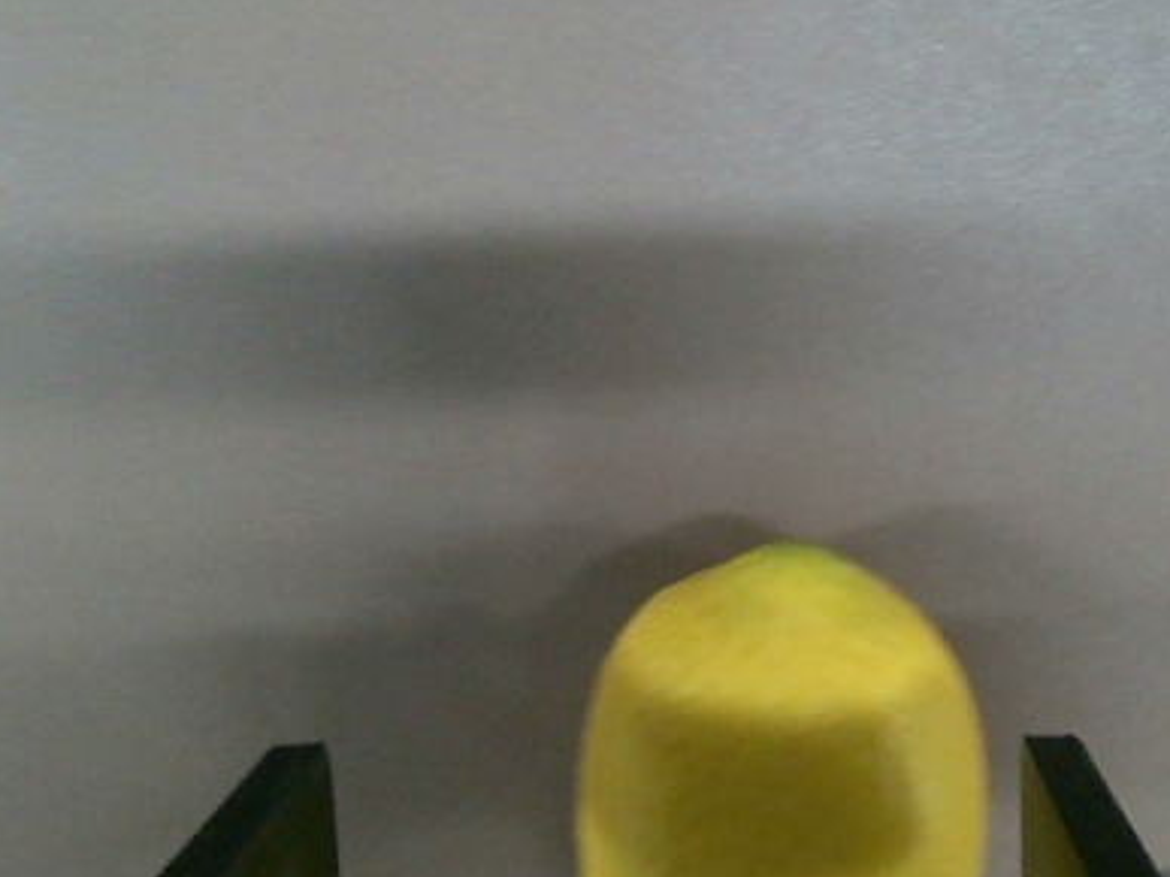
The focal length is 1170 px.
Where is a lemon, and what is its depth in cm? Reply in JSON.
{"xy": [781, 793], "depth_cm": 16.4}
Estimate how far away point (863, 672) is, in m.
0.170
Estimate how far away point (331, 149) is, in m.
0.204
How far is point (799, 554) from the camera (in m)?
0.191
